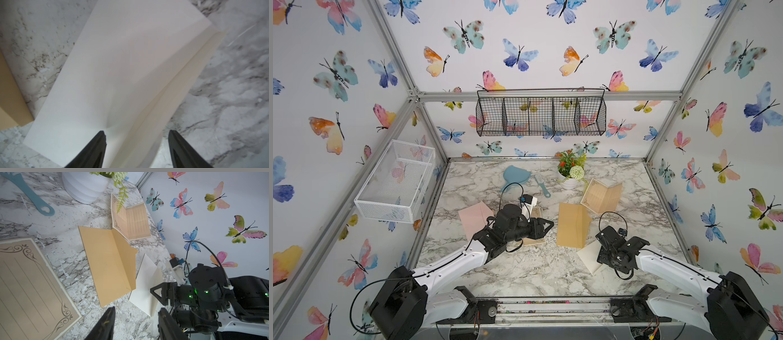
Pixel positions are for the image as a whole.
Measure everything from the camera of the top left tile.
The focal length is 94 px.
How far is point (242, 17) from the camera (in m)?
0.089
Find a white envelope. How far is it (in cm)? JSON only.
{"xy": [123, 65], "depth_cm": 9.7}
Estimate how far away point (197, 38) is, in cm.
9.2
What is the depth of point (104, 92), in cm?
10.2
